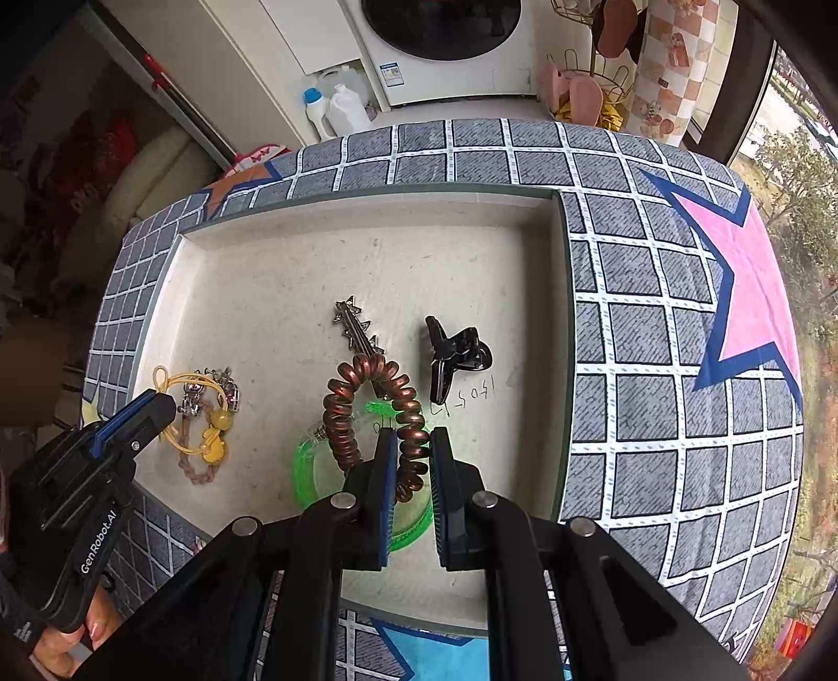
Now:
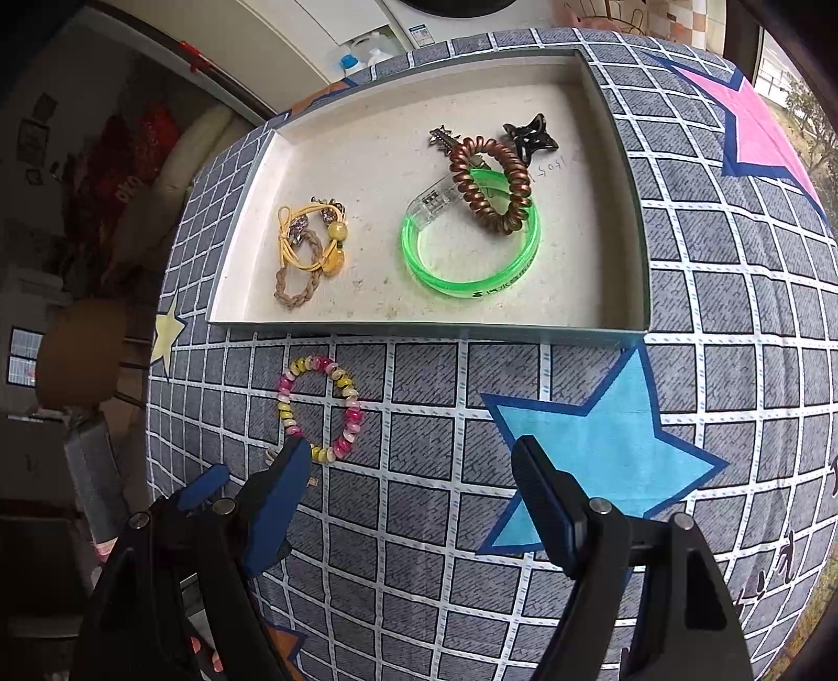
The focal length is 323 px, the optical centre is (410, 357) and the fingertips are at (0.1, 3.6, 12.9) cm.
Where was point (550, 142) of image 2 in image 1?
[480, 363]
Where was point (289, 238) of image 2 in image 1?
[183, 406]
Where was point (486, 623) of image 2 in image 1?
out of view
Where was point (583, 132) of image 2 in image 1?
[532, 330]
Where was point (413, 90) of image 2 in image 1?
[331, 217]
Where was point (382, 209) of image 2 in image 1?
[276, 404]
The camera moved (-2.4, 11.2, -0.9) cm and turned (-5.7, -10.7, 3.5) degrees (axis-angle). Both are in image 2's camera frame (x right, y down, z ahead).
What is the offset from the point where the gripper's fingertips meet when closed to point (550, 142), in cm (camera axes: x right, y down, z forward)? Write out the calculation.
In image 1: (480, 363)
Lens distortion: too large to triangulate
Estimated depth: about 14.6 cm
Right of the camera: about 8.3 cm
Down from the camera: about -12.7 cm
Offset = (right, down, depth) - fingertips = (8.3, -12.7, 14.6) - (0.1, 3.6, 12.9) = (8.2, -16.3, 1.7) cm
If I closed now, would that point be between the fingertips? no
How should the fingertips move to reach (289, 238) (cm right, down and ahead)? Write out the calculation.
In image 1: (183, 406)
Lens distortion: too large to triangulate
Estimated depth: about 21.9 cm
Right of the camera: about -9.1 cm
Down from the camera: about -9.0 cm
Offset = (right, down, depth) - fingertips = (-9.1, -9.0, 21.9) - (0.1, 3.6, 12.9) = (-9.2, -12.6, 9.0) cm
If I closed now, would that point be between the fingertips? no
